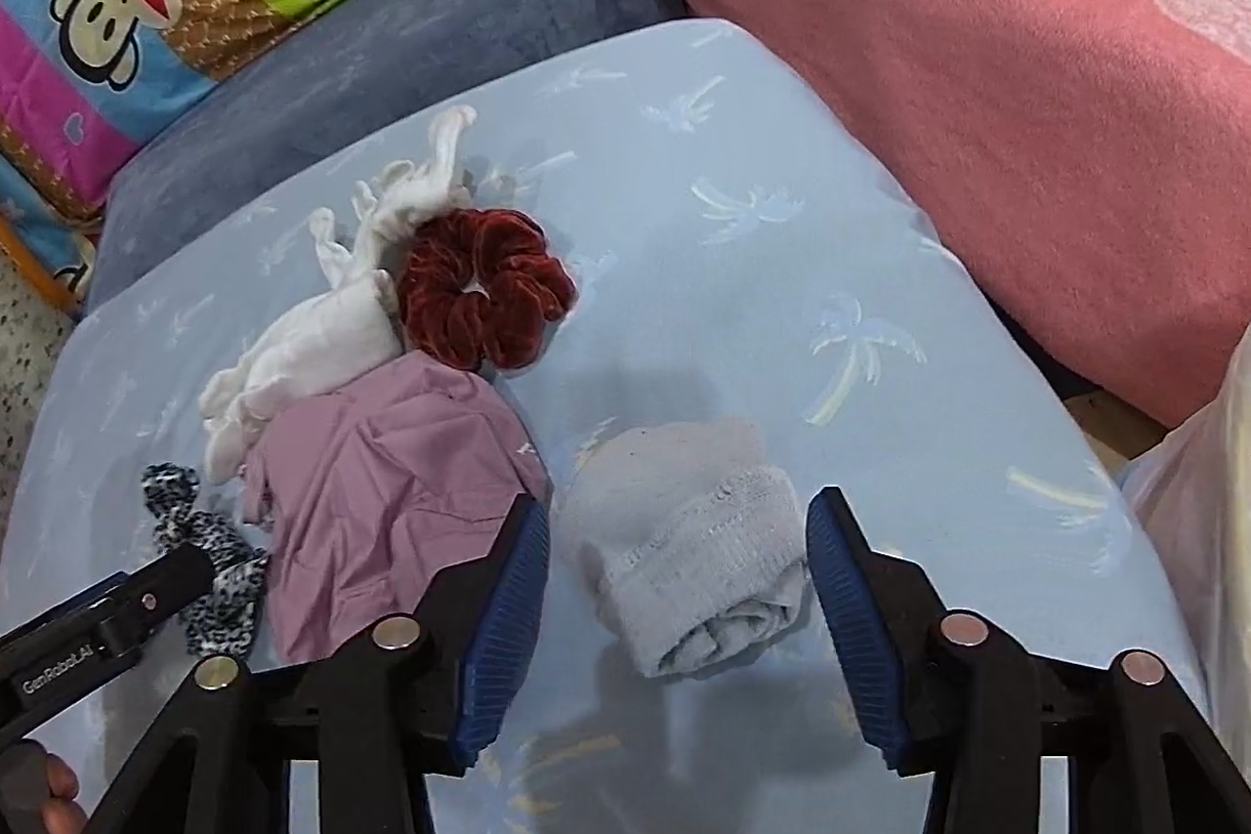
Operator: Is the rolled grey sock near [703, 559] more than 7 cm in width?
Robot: no
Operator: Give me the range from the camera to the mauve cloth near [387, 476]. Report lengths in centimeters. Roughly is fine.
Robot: about 19 cm
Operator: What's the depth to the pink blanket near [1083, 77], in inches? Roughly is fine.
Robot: about 10 in
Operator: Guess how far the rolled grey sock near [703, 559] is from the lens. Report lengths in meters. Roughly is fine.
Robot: about 0.13 m
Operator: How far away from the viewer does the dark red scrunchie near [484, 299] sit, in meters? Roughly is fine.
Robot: about 0.22 m
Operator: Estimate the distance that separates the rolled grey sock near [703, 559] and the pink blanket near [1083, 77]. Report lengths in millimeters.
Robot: about 306 mm
